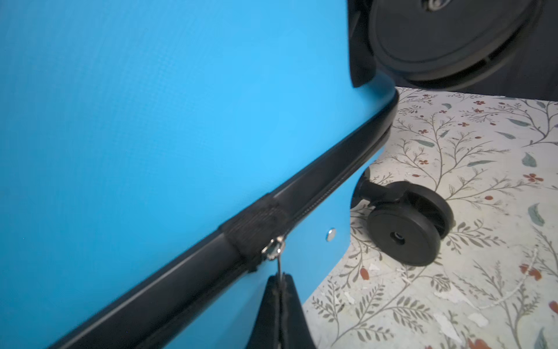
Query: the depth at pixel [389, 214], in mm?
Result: About 162 millimeters
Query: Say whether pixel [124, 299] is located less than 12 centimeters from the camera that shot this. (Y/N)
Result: Y
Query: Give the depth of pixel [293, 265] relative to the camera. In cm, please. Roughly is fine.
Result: About 13 centimeters
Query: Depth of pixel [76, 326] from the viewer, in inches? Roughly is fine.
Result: About 2 inches
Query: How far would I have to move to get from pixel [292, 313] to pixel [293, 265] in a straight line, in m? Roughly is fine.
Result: About 0.06 meters
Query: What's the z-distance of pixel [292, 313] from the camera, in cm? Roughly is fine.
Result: About 7 centimeters
